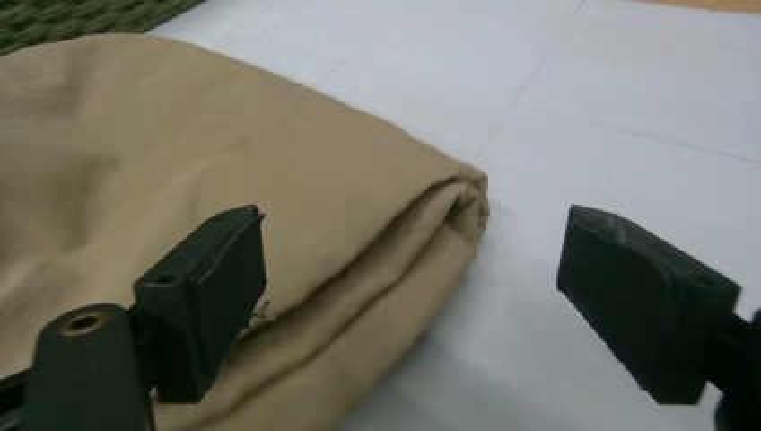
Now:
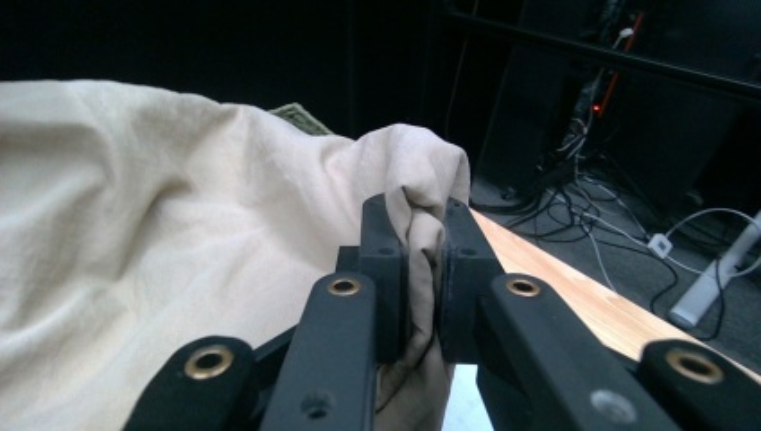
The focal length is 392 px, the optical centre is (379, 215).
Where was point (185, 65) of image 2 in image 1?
out of view
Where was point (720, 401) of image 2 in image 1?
on the gripper
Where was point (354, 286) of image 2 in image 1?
on the gripper
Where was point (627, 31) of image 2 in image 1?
out of view
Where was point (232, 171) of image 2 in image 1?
out of view
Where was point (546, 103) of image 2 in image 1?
out of view
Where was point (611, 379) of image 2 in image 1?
on the gripper
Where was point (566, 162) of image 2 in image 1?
out of view
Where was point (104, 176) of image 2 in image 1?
out of view
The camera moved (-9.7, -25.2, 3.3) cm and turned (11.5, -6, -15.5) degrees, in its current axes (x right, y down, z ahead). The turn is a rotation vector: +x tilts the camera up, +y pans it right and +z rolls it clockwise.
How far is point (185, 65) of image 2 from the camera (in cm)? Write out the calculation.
Match in image 1: out of view, so can't triangulate
Depth ≈ 94.6 cm
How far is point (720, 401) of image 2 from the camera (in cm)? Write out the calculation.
Match in image 1: it moves with the camera, so can't triangulate
Depth ≈ 5.1 cm
